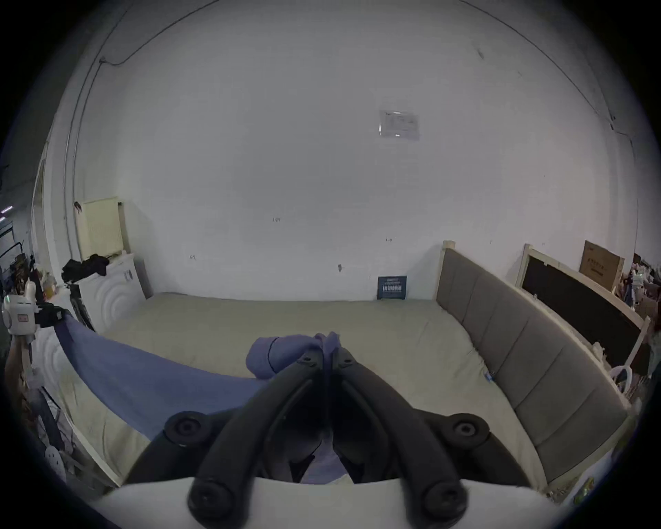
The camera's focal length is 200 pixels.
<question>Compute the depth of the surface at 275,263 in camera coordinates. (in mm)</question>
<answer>1101 mm</answer>
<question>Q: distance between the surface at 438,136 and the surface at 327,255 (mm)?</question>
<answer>941 mm</answer>
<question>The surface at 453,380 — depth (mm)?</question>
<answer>495 mm</answer>
